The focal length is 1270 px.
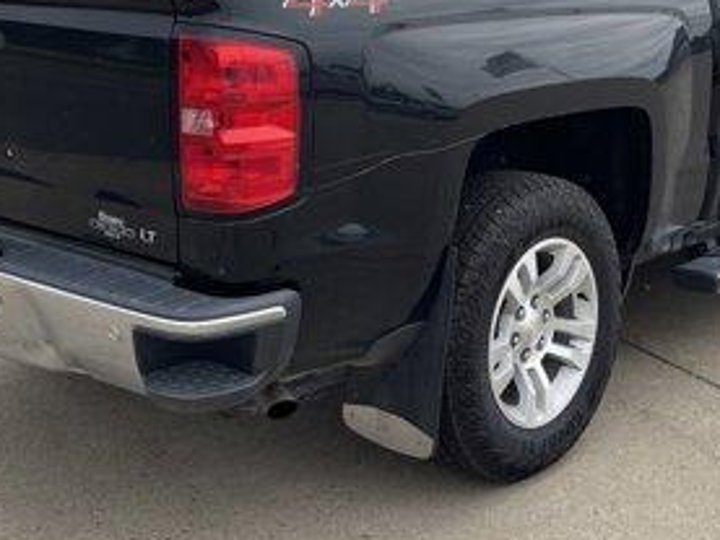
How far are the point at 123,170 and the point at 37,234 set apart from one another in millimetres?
403

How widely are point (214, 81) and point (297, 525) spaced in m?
1.33

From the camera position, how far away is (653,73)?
3.63 m

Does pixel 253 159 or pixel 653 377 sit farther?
pixel 653 377

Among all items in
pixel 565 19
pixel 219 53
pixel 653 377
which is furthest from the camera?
pixel 653 377

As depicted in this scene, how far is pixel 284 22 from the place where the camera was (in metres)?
2.66

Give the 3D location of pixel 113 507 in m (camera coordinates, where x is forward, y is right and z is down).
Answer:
(3.51, -0.66, 0.63)

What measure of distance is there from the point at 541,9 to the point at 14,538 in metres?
1.94

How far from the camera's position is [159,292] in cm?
274

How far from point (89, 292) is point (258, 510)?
3.26 ft

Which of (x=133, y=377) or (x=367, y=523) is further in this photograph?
(x=367, y=523)

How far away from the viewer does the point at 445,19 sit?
304 centimetres

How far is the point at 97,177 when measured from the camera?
2880mm

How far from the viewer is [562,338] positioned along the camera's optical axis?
370 centimetres

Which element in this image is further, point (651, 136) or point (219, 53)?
point (651, 136)

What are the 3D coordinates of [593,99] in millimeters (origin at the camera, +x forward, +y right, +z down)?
(3451, 644, -468)

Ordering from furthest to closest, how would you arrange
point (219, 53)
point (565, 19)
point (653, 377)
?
point (653, 377) → point (565, 19) → point (219, 53)

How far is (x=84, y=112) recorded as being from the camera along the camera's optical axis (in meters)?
2.85

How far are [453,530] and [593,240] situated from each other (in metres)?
0.89

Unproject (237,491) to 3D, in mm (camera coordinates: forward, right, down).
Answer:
(3595, -334, 605)

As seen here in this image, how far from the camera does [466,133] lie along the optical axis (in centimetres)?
307

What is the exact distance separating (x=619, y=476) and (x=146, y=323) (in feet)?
5.32

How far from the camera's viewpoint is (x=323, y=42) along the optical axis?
108 inches
